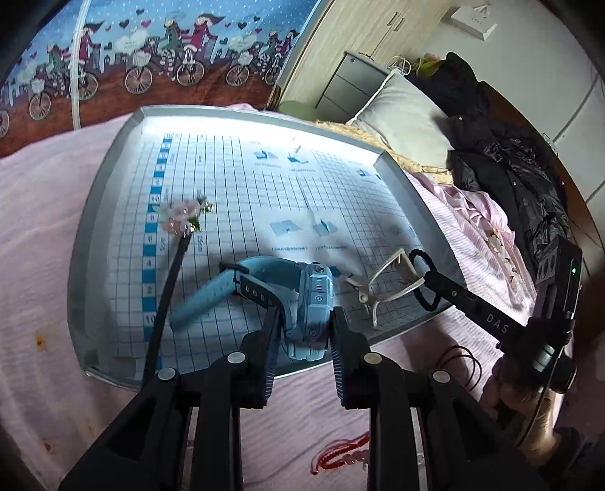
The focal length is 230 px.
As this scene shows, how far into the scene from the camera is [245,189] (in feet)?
0.667

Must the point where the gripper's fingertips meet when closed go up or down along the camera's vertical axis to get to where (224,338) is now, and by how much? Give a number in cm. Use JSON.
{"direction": "down", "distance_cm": 1.9}

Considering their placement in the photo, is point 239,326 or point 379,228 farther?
point 379,228

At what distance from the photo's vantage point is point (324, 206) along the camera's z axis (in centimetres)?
23.7

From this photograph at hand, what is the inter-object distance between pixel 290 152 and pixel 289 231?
12.3 cm

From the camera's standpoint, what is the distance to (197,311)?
124 millimetres

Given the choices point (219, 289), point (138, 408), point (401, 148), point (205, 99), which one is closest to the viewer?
point (138, 408)

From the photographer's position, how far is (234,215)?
0.183 m

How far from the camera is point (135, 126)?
0.161 m

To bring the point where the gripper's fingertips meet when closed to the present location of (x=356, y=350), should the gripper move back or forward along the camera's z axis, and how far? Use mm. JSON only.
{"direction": "back", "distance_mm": 50}

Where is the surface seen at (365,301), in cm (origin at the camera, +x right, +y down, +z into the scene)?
(4.5, 3.5, 16.6)

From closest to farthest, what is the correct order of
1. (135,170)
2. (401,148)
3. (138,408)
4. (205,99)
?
(138,408) < (135,170) < (401,148) < (205,99)

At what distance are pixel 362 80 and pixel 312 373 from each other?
106.1cm

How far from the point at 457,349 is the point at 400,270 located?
0.145m

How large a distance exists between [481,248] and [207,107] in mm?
523

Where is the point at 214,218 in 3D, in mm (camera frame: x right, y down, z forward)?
(-72, -29, 175)

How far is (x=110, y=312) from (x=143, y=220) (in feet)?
0.246

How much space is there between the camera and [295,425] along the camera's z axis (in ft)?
0.405

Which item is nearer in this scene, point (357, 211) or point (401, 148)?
point (357, 211)

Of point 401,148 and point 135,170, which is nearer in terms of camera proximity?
point 135,170

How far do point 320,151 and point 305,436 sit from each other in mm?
316

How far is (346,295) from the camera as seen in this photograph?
189mm

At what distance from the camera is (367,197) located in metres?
0.278

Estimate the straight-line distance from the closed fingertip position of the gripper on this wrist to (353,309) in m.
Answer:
0.068

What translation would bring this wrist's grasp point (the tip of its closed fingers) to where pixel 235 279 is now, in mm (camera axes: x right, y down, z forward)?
(-42, -19, 7)

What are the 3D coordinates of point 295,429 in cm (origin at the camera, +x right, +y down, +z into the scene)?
(-0.5, 11.6, 12.2)

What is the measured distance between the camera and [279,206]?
0.690ft
